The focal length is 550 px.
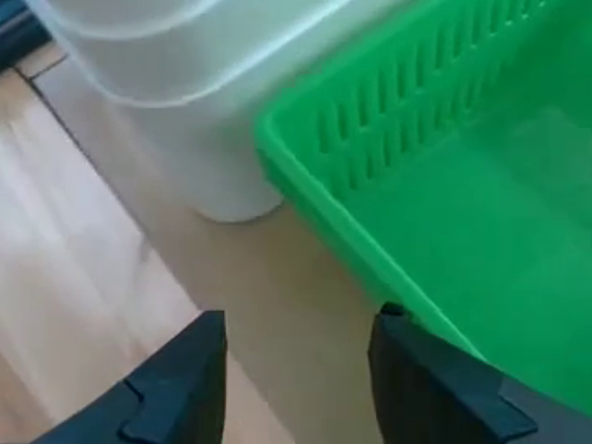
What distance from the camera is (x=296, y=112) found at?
0.492 ft

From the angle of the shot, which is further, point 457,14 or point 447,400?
point 457,14

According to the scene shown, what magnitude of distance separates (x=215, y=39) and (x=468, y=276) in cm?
10.9

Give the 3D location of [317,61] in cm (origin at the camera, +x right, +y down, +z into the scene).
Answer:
(0.6, -4.3, 14.8)

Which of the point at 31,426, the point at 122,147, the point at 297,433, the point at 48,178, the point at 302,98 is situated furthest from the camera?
the point at 48,178

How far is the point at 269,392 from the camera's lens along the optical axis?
0.597 feet

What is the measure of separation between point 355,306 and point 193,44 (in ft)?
0.34

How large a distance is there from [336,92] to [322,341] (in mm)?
83

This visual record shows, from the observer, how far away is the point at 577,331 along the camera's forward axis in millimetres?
169

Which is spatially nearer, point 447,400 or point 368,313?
point 447,400

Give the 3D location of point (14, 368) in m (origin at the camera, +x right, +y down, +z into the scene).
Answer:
(-0.187, 0.098, 0.345)

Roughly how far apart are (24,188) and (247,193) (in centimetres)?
29.9

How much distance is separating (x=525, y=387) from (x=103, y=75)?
0.12 metres

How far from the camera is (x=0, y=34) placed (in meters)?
0.48

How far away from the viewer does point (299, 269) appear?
199 millimetres

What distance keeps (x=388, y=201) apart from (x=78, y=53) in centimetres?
11.2

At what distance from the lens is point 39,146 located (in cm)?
43.2

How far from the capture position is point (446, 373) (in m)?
0.08

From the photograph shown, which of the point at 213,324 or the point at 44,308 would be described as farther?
the point at 44,308

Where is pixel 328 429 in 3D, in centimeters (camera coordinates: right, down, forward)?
(1.0, 6.6, 17.3)

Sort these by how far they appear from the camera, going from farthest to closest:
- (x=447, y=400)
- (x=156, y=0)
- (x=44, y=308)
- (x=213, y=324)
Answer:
(x=44, y=308), (x=156, y=0), (x=213, y=324), (x=447, y=400)

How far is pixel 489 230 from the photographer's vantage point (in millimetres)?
190

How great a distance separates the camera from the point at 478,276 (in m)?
0.18
